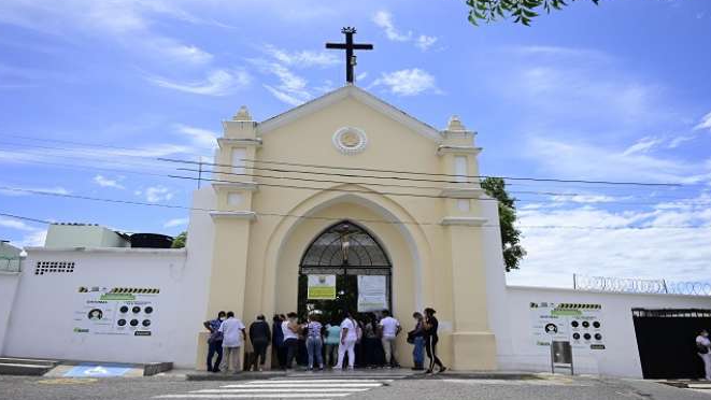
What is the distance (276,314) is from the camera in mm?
13754

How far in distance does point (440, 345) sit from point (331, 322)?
302 centimetres

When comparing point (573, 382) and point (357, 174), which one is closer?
point (573, 382)

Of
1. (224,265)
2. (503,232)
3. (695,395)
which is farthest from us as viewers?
(503,232)

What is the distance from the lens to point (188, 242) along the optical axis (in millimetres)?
13563

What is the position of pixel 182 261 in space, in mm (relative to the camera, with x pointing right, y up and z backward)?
(-4546, -1623, -13328)

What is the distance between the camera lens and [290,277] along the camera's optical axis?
568 inches

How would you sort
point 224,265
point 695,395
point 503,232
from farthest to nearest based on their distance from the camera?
point 503,232 > point 224,265 > point 695,395

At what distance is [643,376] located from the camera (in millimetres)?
13439

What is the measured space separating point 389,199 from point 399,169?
0.98 meters

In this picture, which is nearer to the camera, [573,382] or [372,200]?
[573,382]

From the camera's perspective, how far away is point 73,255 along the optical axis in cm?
1331

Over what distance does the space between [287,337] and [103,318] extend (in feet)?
15.8

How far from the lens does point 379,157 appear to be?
48.4 ft

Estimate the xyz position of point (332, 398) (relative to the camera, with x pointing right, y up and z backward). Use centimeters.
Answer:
(-32, -278, -716)

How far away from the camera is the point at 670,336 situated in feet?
45.7

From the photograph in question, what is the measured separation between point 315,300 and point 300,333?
5.18 ft

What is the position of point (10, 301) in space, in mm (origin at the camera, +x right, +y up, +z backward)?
(-8770, -2581, -12904)

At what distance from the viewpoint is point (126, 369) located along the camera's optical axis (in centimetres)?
1163

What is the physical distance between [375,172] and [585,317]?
6940mm

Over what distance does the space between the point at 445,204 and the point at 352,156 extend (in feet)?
9.88

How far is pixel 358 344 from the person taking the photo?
13457mm

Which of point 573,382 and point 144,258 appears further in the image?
point 144,258
